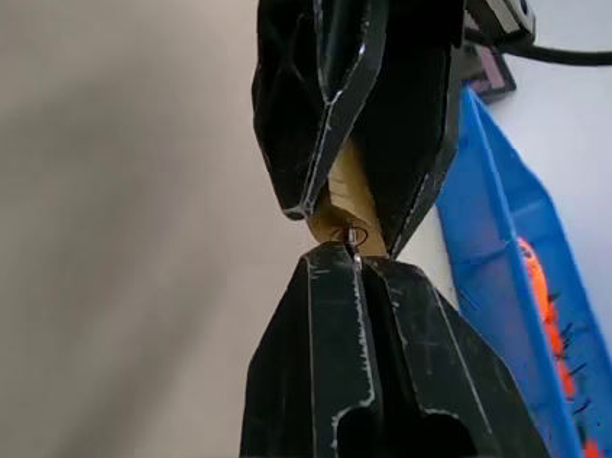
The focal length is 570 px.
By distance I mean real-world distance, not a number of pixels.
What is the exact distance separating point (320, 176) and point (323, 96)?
17mm

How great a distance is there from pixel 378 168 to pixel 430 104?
20 mm

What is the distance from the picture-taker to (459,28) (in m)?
0.14

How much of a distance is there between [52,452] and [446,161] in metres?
0.13

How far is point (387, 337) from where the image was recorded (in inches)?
2.74

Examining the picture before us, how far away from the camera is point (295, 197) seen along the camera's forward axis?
11.5 cm

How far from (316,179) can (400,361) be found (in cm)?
5.4

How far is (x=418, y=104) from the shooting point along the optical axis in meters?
0.14

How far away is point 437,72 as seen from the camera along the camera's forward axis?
141 mm

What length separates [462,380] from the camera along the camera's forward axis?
0.208ft

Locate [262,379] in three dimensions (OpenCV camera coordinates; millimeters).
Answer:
(-5, 18, 67)

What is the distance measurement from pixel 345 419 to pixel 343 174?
0.08 m

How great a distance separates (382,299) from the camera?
0.07m

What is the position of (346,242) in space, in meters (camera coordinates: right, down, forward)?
(0.008, 0.003, 0.119)

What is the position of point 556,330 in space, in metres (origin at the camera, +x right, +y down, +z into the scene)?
(0.290, 0.118, 0.656)

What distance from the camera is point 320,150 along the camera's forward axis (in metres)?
0.11

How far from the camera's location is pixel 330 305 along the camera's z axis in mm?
71
